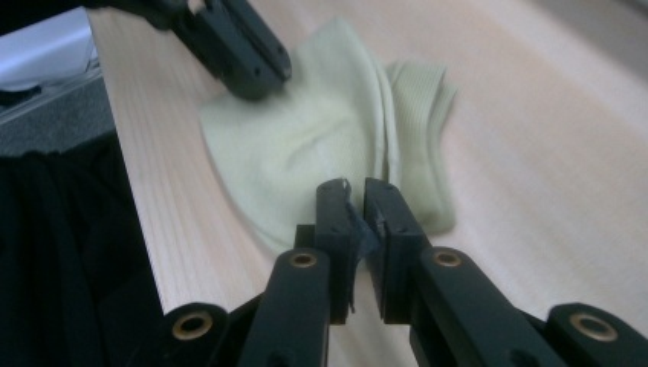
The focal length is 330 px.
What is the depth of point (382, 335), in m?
0.110
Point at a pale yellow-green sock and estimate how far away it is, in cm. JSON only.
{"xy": [321, 130], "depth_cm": 14.4}
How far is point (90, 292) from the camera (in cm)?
21.9
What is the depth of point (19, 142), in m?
1.019
